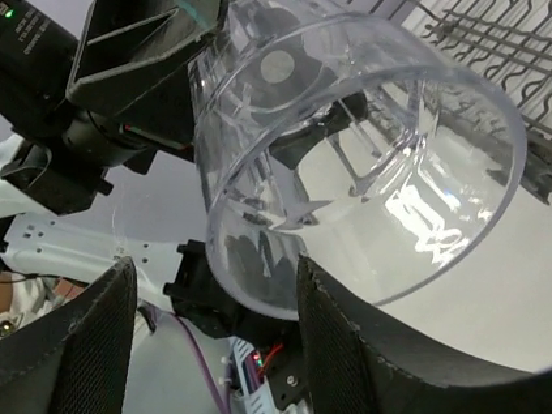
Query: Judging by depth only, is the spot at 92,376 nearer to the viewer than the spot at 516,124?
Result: yes
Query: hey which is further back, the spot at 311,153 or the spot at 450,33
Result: the spot at 450,33
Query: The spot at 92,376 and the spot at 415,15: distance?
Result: approximately 27.9 inches
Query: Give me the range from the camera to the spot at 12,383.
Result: approximately 2.5 inches
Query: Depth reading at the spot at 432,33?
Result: approximately 25.4 inches
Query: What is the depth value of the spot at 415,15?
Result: approximately 27.7 inches
